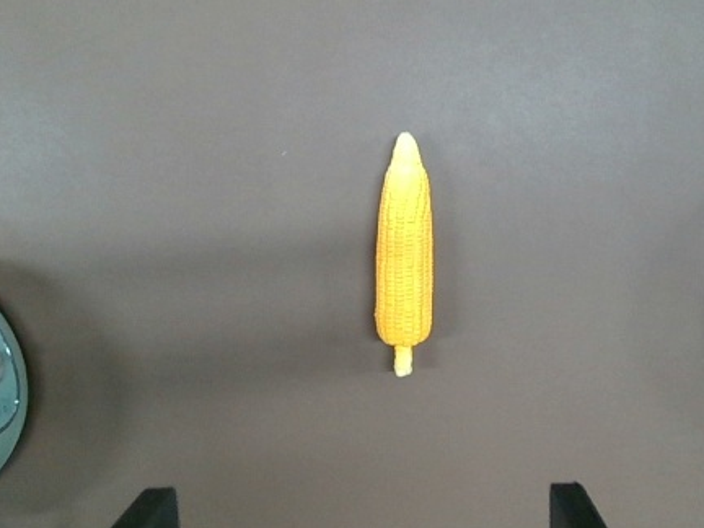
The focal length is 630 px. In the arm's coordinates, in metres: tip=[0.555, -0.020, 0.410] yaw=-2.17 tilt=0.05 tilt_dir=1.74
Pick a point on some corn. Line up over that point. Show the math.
Corn: at (406, 215)
Going straight down, the gripper lands at: (406, 270)
Offset right in the image ≈ 0.000 m
Offset up in the image ≈ 0.044 m
Image right, in the arm's axes = (cos(yaw), sin(yaw)) = (cos(-2.17), sin(-2.17)) = (-0.564, -0.826)
Image up, in the arm's axes = (-sin(yaw), cos(yaw)) = (0.826, -0.564)
Move = offset right × image right + offset up × image up = 0.000 × (-0.564, -0.826) + 0.044 × (0.826, -0.564) = (0.036, -0.025) m
New position = tip + move = (0.555, -0.020) + (0.036, -0.025) = (0.591, -0.045) m
Length of the move = √(0.036² + (-0.025)²) = 0.044 m
Already lined up (within 0.02 m)? 0.044 ≥ 0.02, so no
